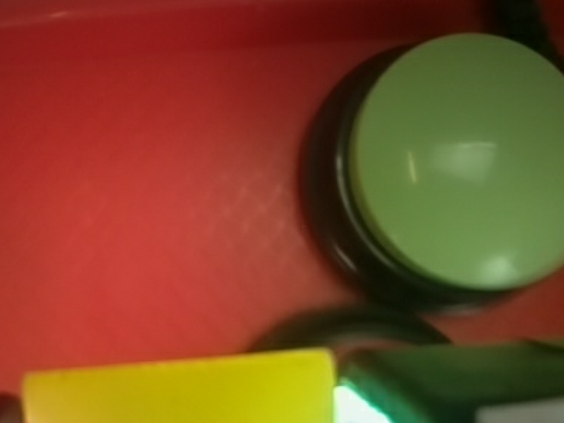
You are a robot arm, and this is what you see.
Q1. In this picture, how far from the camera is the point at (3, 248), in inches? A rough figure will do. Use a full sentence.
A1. The point at (3, 248) is at a depth of 6 inches.

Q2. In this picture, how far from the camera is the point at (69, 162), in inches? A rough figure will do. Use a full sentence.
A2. The point at (69, 162) is at a depth of 7 inches.

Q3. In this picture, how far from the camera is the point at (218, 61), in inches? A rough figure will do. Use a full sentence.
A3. The point at (218, 61) is at a depth of 7 inches.

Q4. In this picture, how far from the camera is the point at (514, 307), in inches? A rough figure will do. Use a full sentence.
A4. The point at (514, 307) is at a depth of 7 inches.

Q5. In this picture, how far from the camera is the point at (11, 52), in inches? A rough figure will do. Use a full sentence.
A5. The point at (11, 52) is at a depth of 6 inches.

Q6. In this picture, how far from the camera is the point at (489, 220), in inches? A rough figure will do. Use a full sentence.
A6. The point at (489, 220) is at a depth of 6 inches.

